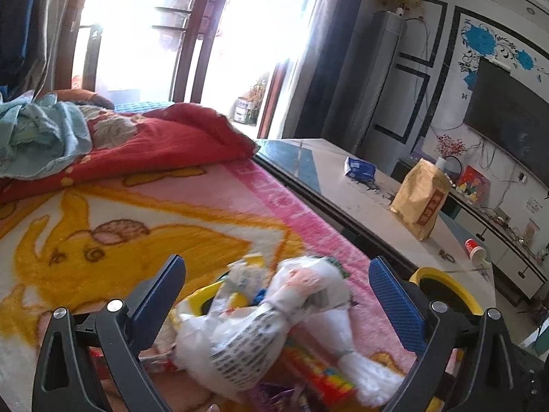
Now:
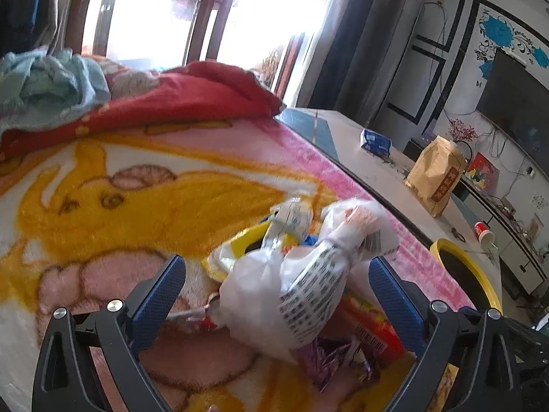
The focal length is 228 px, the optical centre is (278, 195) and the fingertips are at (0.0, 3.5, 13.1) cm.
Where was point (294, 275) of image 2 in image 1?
[230, 336]
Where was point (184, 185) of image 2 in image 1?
[156, 239]
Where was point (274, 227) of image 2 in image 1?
[225, 286]
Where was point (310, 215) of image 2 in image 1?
[262, 272]
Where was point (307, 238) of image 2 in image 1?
[259, 293]
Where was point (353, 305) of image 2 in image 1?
[295, 357]
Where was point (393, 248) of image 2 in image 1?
[344, 301]
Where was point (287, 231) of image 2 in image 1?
[238, 290]
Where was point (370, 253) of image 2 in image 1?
[317, 307]
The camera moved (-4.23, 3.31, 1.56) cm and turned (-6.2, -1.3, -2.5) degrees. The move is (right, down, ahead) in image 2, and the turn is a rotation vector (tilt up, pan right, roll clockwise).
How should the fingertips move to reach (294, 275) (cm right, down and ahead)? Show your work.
Match in image 1: (230, 336)
Lens distortion: too large to triangulate
Depth ≈ 11.9 cm
Right of the camera ≈ 0.9 cm
Down from the camera ≈ 4.4 cm
From the fingertips = (right, down, depth) − fingertips = (0.9, 4.4, 11.9) − (0.0, 3.5, 13.1) = (0.9, 0.9, -1.2) cm
Between the fingers? yes
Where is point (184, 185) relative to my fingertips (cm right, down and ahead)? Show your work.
Match in image 1: (156, 239)
Lens distortion: too large to triangulate
Depth ≈ 24.5 cm
Right of the camera ≈ -10.7 cm
Down from the camera ≈ -1.1 cm
From the fingertips = (right, down, depth) − fingertips = (-10.7, -1.1, 24.5) − (0.0, 3.5, 13.1) = (-10.7, -4.6, 11.4) cm
Between the fingers? no
